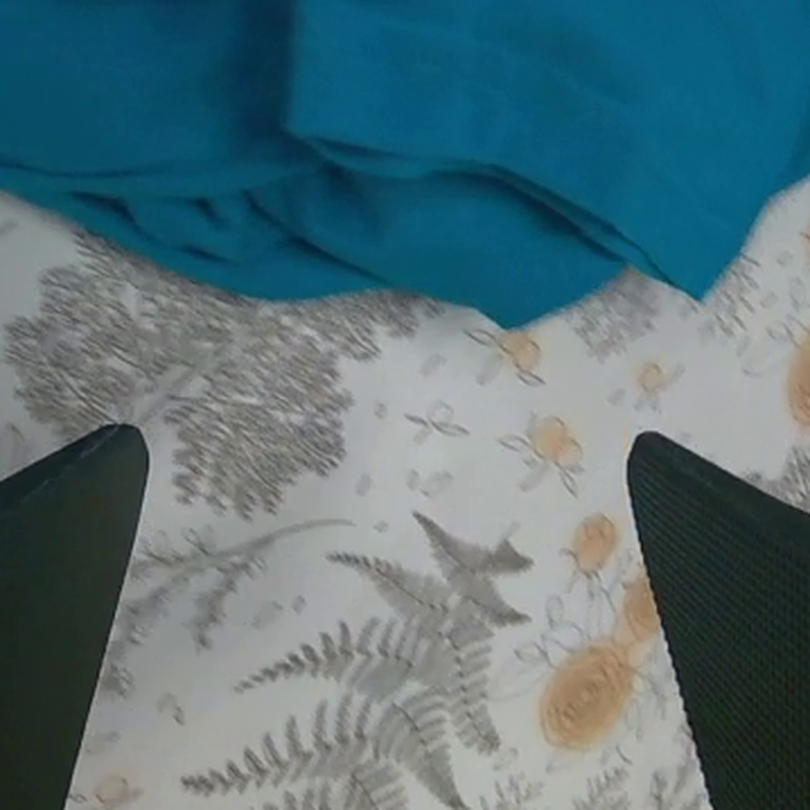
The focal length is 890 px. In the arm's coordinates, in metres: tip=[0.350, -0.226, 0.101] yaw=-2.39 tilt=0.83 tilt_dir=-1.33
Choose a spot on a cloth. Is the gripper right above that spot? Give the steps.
Cloth: at (307, 41)
Going straight down, the gripper lands at: (227, 362)
Offset right in the image ~ -0.009 m, ignoring height (the point only appears right of the landing spot because of the viewpoint)
Offset up in the image ~ 0.066 m
Image right, in the arm's axes = (cos(yaw), sin(yaw)) = (cos(-2.39), sin(-2.39)) = (-0.731, -0.683)
Image up, in the arm's axes = (-sin(yaw), cos(yaw)) = (0.683, -0.731)
Move = offset right * image right + offset up * image up = -0.009 * (-0.731, -0.683) + 0.066 * (0.683, -0.731) = (0.052, -0.042) m
New position = tip + move = (0.350, -0.226) + (0.052, -0.042) = (0.402, -0.268) m
Distance to move = sqrt(0.052**2 + (-0.042)**2) = 0.067 m
Lined up (within 0.02 m)? 0.067 >= 0.02, so no
